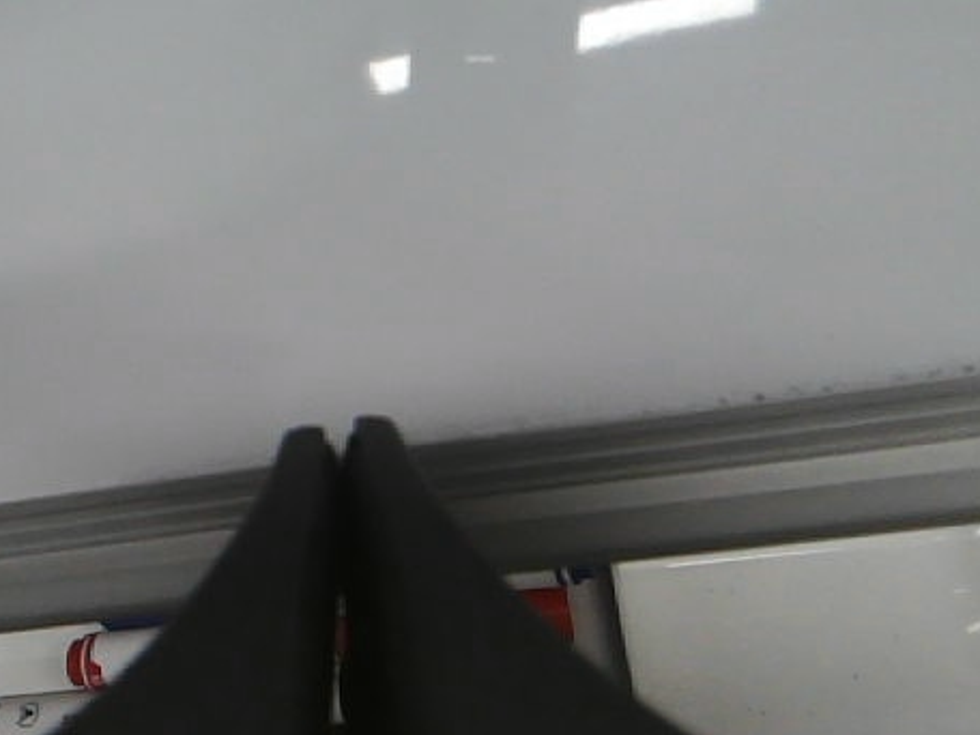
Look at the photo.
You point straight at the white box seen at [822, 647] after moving 5.4 in to the right and 5.9 in down.
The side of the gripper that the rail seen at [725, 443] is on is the right.
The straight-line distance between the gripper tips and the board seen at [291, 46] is 2.6 in.
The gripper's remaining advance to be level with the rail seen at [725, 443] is 1.1 in.
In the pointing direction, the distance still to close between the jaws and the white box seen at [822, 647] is 5.4 in.
